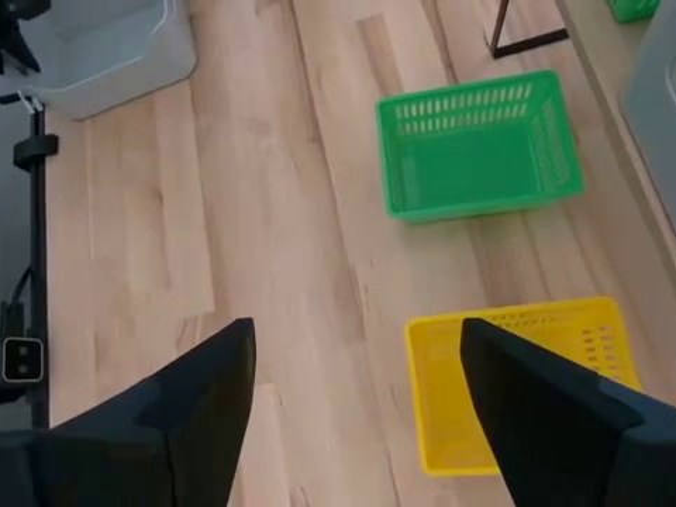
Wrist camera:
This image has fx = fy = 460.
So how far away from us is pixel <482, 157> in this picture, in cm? 44 centimetres
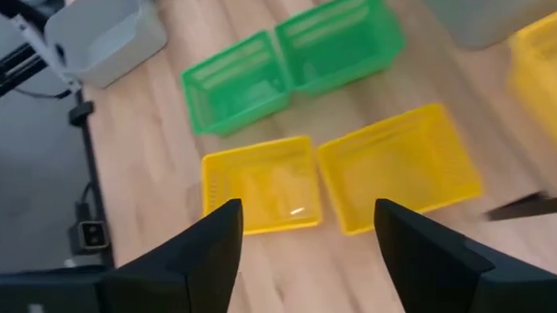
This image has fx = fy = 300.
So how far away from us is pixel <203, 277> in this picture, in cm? 7 centimetres
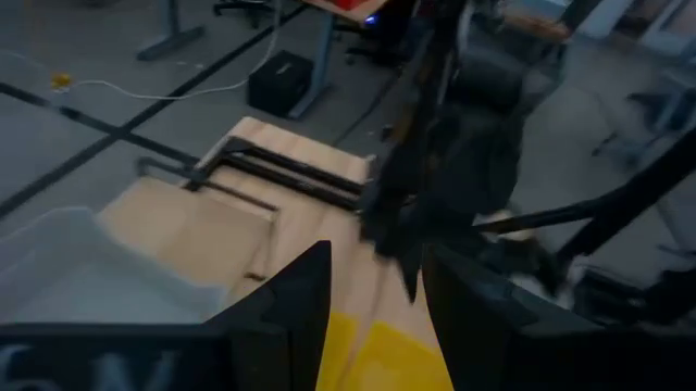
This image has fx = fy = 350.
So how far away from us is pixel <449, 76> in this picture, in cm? 32 centimetres
